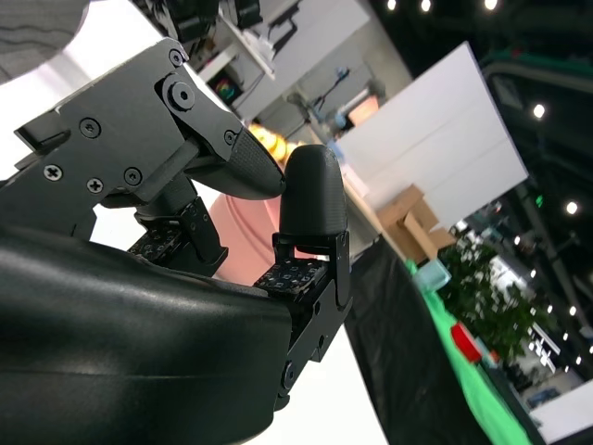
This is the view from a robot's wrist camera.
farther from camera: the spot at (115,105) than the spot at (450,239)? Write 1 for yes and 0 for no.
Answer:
0
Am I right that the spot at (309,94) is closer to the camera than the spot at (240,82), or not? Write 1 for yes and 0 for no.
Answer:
0
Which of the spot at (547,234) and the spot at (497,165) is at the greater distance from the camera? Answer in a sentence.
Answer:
Of the two, the spot at (547,234) and the spot at (497,165), the farther is the spot at (547,234).
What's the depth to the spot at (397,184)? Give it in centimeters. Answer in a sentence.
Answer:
Looking through the camera, the spot at (397,184) is about 231 cm away.
